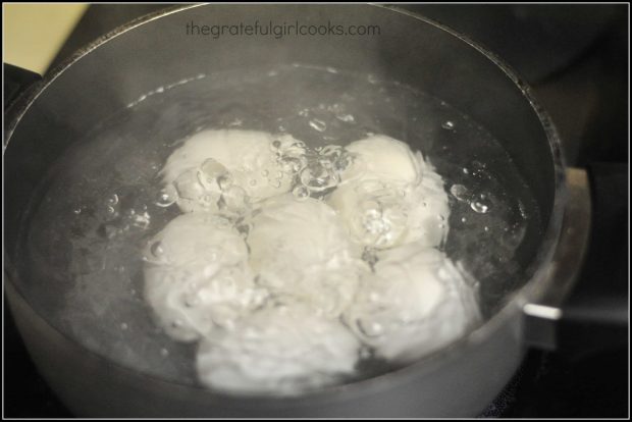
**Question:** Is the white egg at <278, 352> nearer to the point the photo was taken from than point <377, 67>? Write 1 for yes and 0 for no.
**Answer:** 1

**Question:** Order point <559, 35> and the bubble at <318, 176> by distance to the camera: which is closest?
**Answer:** The bubble at <318, 176> is nearer.

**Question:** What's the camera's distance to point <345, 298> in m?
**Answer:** 0.333 m from the camera.

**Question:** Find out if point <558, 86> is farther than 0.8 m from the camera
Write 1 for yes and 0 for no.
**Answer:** 0

